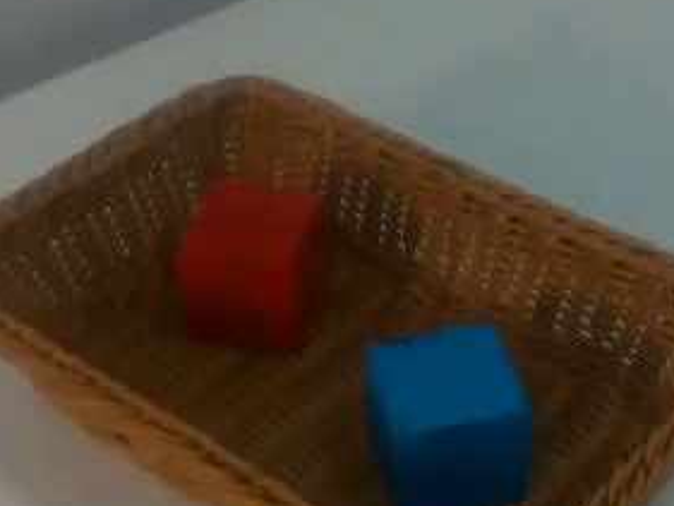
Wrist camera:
In a copy of this image mirrored top-to-bottom, is the red cube at (x=255, y=250) to the right or left of the blue cube at (x=452, y=428)? Return JSON.
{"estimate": "left"}
With x increasing rightward in the image, would sorting the list [the blue cube at (x=452, y=428), the red cube at (x=255, y=250)] by descending x leave it unchanged? Return JSON.
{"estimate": "yes"}
If you stood in front of the camera looking at it, would the woven basket at (x=639, y=346) be on your right? Return JSON.
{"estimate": "no"}
